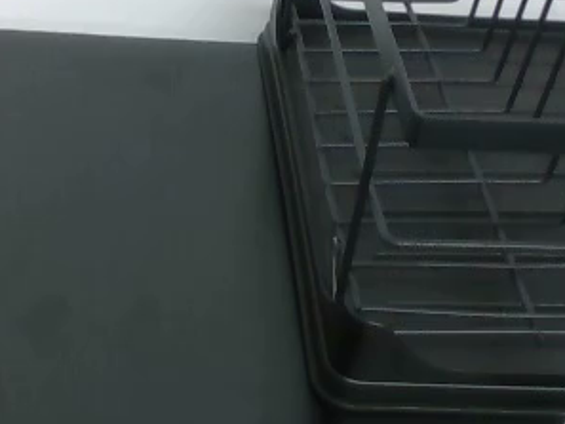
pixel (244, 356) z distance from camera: 484 millimetres.
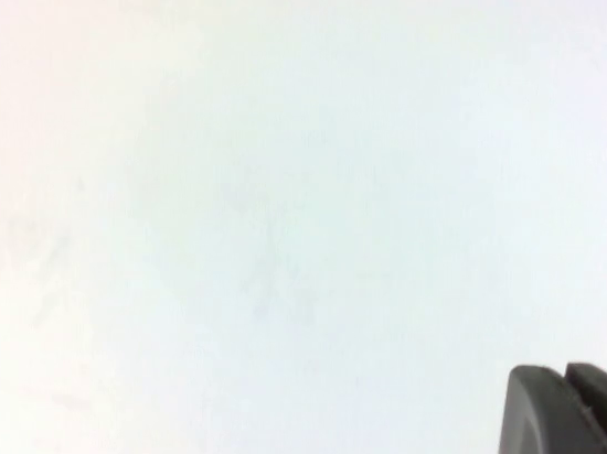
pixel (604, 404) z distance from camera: 94 millimetres.
